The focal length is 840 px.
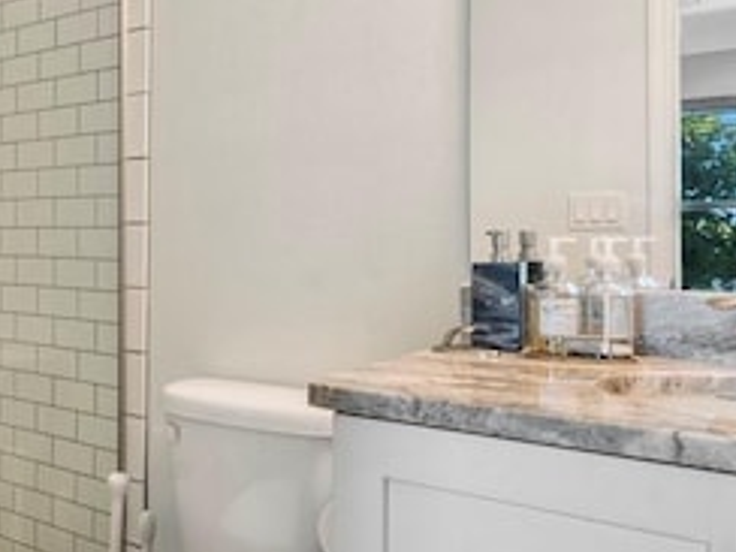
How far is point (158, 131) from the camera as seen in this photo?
1.92m

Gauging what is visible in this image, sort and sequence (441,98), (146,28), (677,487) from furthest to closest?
1. (146,28)
2. (441,98)
3. (677,487)

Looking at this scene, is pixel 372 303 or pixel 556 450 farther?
pixel 372 303

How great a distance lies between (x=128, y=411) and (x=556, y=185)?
3.64 feet

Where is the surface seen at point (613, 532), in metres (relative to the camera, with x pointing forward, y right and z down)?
(1.04, 0.25, 0.28)

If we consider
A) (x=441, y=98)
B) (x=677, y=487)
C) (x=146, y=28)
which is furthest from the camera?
(x=146, y=28)

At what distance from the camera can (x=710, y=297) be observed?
153 centimetres

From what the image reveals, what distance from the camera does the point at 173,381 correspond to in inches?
75.5

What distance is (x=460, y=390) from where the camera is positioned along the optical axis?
3.81ft

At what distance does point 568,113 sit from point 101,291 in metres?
1.14

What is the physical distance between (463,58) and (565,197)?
12.2 inches

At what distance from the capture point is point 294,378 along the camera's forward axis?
5.86 ft

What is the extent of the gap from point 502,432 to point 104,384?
1.24 m

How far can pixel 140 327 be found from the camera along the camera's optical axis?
1969mm

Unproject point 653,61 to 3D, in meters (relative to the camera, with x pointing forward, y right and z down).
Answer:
(1.55, 0.46, -0.37)

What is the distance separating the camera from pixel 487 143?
1.61 metres

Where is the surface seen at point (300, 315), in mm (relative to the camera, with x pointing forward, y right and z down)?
(1775, -153, 80)

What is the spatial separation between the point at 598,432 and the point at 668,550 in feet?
0.44

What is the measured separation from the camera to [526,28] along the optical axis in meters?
1.59

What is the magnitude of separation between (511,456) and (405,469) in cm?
13

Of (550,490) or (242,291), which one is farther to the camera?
(242,291)

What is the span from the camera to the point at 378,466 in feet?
3.77

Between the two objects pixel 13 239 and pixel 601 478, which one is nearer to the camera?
pixel 601 478
